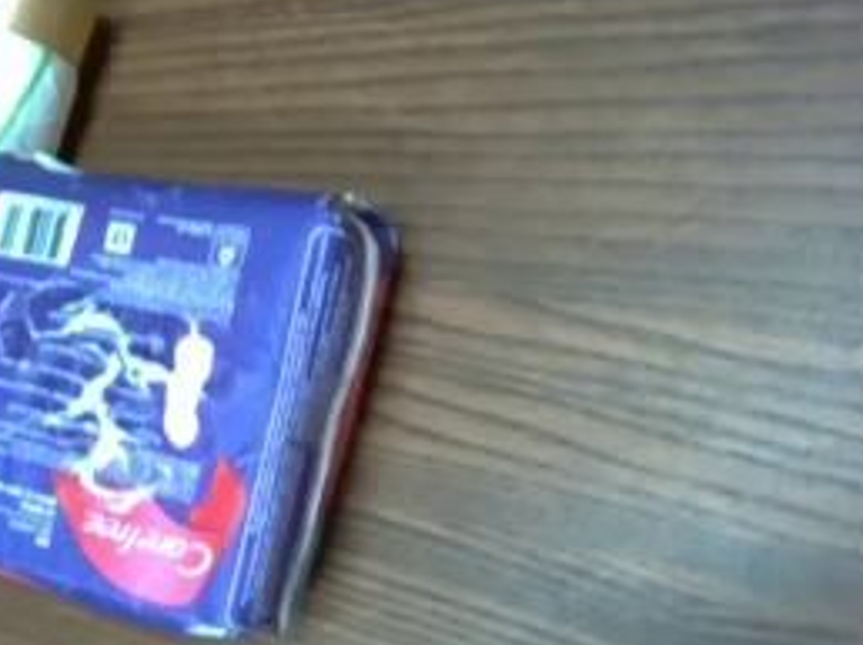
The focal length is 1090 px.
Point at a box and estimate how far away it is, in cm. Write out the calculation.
Location: (165, 305)
Endpoints: (94, 608), (192, 184)
Apparent size = sqrt((192 - 94)^2 + (608 - 184)^2) = 435 px
Real size ≈ 12.0 cm
Depth = focal length * real size / apparent size = 1090 * 12.0 / 435 = 30.1 cm
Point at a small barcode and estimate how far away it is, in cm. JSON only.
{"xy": [31, 232], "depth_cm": 31.6}
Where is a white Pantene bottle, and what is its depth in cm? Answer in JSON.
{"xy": [15, 28], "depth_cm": 35.3}
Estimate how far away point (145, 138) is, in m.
0.378
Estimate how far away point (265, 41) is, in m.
0.364
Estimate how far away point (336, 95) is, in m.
0.351
